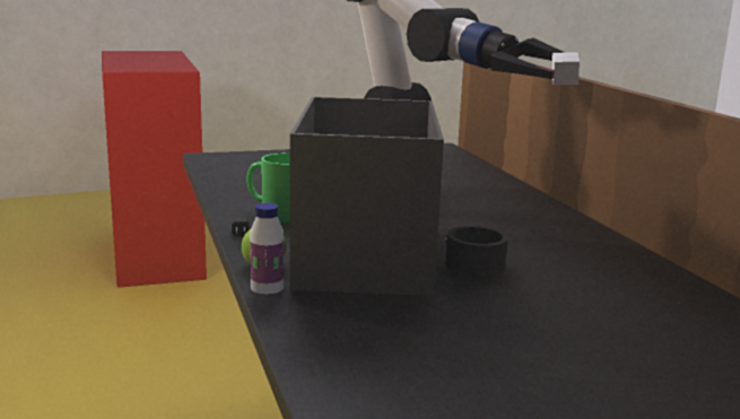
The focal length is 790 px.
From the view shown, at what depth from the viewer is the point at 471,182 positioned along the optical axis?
166.5 centimetres

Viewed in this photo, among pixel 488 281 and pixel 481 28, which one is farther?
pixel 481 28

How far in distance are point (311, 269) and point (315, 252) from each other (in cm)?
2.6

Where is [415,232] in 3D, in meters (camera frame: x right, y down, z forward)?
(0.061, 0.030, 1.062)

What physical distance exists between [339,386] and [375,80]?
806 millimetres

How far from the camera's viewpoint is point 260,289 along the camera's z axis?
1.076 metres

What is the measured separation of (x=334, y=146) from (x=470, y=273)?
295 mm

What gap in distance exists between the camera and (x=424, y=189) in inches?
41.08

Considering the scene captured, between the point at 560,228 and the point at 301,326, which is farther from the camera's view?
the point at 560,228

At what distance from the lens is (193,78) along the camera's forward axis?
287.5cm

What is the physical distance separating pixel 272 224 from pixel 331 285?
11.9 centimetres

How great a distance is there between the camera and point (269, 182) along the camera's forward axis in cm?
135.5

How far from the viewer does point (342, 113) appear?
51.74 inches

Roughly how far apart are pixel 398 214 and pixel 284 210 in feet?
1.182

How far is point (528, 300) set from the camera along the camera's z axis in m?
1.081

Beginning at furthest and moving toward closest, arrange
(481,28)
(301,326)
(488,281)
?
1. (481,28)
2. (488,281)
3. (301,326)

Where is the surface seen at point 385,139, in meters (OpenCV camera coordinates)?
(0.021, -0.091, 1.025)

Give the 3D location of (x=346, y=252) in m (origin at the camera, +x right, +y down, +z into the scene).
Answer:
(-0.032, 0.058, 1.073)

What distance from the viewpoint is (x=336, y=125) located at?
1321 mm

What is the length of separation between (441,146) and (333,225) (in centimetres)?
17.9

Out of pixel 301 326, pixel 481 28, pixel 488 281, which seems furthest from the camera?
pixel 481 28

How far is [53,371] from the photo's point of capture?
7.897 ft

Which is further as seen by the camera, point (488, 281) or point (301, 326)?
point (488, 281)
